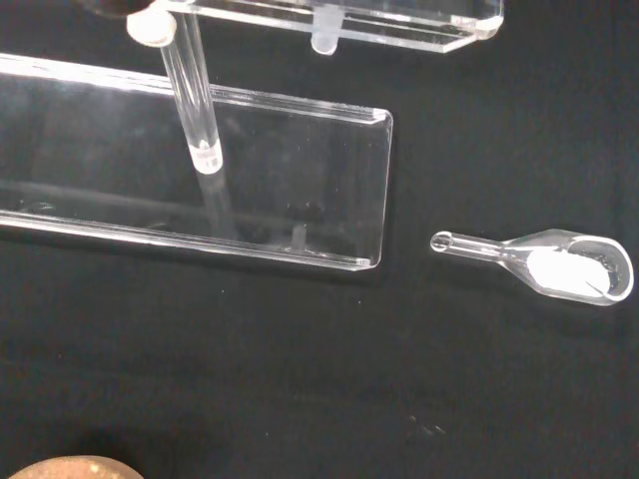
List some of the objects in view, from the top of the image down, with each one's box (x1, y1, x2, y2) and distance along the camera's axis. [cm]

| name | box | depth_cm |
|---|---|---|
| clear acrylic rack | [0, 0, 503, 270] | 33.8 |
| clear test tube | [127, 5, 224, 175] | 21.9 |
| clear glass scoop | [430, 230, 634, 305] | 33.0 |
| white powder | [527, 249, 610, 297] | 32.9 |

